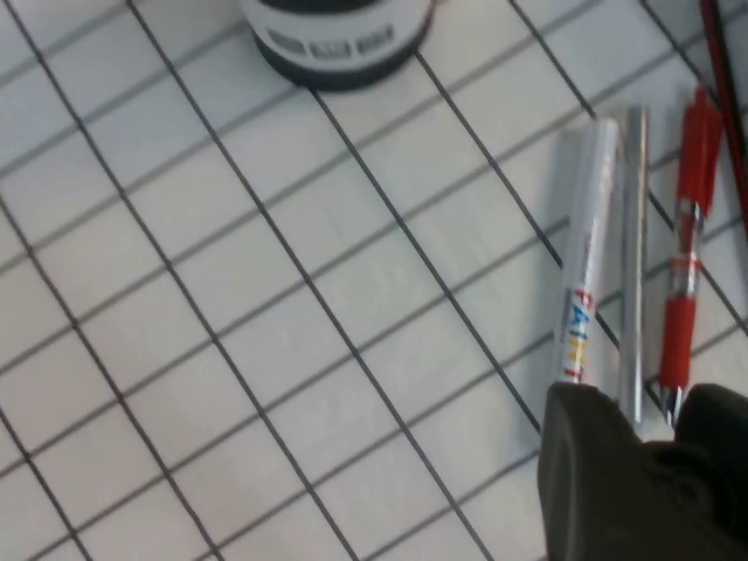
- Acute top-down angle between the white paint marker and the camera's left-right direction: 80°
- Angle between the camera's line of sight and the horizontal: 83°
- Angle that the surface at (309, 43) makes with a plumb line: 2°
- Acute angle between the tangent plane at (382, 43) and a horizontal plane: 88°
